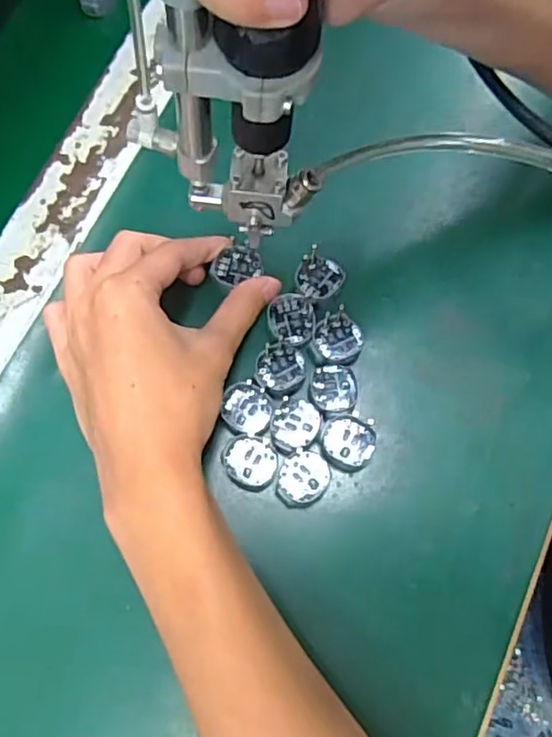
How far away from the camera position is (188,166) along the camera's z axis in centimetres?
25.2

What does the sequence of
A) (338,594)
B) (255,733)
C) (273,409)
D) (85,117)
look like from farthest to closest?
(85,117), (273,409), (338,594), (255,733)

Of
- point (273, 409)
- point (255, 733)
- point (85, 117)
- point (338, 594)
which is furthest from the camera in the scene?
point (85, 117)

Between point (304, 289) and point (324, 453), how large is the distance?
0.091 m

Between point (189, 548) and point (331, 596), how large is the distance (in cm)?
7.7

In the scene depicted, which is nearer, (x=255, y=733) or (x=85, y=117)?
(x=255, y=733)

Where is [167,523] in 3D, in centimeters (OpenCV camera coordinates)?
(-4.7, 6.8, 25.7)

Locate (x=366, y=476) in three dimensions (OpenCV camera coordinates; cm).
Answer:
(4.6, 5.6, 30.8)

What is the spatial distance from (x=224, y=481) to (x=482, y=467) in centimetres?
13.4

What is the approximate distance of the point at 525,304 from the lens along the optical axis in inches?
13.52

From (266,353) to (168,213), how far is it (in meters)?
0.126

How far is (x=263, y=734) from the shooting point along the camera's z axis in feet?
0.721

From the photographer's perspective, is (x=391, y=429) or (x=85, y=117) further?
(x=85, y=117)

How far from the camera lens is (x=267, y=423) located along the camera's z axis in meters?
0.311

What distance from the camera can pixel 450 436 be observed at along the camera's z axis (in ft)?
1.055

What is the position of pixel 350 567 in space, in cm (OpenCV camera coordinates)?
(3.6, 9.7, 28.9)

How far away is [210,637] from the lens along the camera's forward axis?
23.6cm

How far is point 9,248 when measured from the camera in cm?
35.3

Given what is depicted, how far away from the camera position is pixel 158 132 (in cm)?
25.0

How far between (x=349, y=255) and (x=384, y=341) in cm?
5.5

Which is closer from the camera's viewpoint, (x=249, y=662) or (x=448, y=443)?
(x=249, y=662)

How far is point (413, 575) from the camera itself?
0.290 m

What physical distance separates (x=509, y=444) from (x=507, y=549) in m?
0.055
